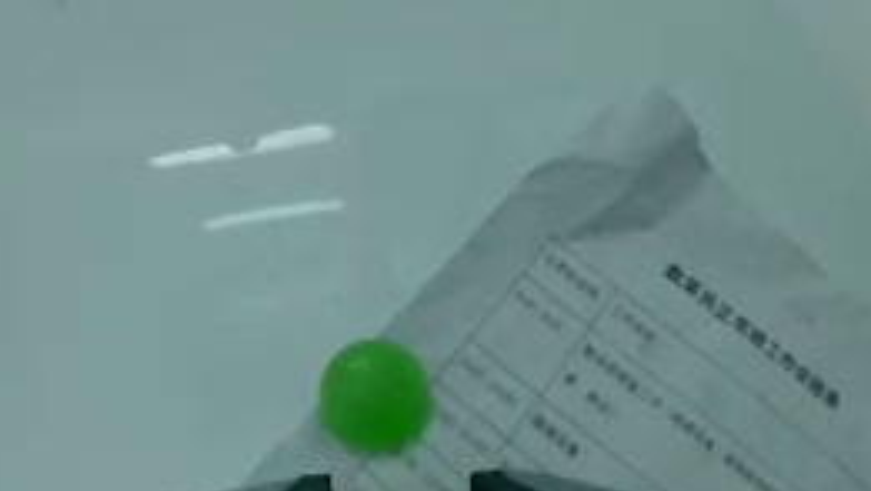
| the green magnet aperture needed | 0.030 m |
